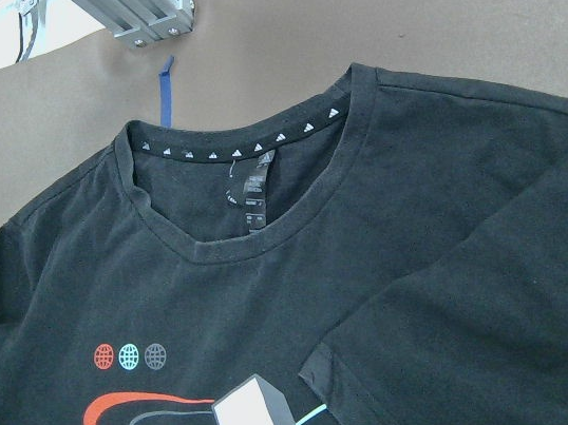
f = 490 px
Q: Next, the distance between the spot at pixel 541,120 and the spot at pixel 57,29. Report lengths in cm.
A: Roughly 57.6 centimeters
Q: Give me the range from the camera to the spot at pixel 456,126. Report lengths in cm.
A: Roughly 29.7 centimeters
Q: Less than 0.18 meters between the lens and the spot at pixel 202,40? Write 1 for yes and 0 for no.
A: 0
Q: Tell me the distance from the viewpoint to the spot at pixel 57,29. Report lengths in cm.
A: Roughly 60.9 centimeters
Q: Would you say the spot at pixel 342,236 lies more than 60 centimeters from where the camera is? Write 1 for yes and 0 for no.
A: 0
